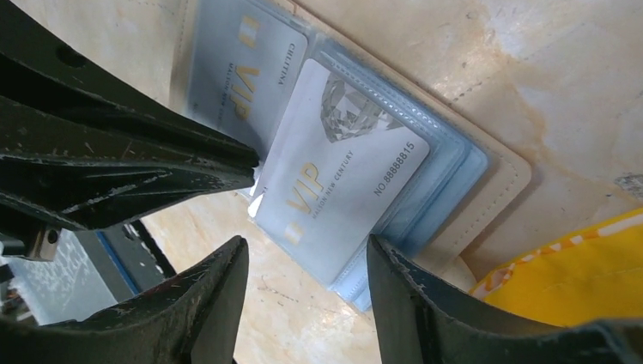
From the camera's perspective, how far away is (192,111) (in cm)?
18.7

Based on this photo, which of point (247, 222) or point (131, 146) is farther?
point (247, 222)

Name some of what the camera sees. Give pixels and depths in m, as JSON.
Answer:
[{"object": "light blue VIP credit card", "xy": [340, 171], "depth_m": 0.143}]

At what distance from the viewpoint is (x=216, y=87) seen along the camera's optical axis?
0.171m

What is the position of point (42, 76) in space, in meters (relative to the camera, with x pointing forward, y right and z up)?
(0.120, -0.091, 0.034)

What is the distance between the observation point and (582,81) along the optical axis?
99 mm

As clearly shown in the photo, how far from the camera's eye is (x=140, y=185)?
0.498 feet

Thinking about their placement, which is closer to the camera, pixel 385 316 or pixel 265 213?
pixel 385 316

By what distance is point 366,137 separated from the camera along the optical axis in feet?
0.431

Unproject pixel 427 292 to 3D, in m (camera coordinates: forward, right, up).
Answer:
(0.088, 0.025, -0.026)

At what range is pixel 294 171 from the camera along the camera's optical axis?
15.7 centimetres

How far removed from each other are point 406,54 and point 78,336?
11.6cm

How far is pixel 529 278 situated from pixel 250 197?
130 millimetres

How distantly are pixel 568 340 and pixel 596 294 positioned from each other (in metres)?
0.089

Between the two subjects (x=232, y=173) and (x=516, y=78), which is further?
(x=232, y=173)

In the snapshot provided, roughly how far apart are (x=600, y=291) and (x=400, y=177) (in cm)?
6.7

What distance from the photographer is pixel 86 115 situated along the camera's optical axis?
0.449 feet

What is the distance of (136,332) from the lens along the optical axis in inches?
2.13
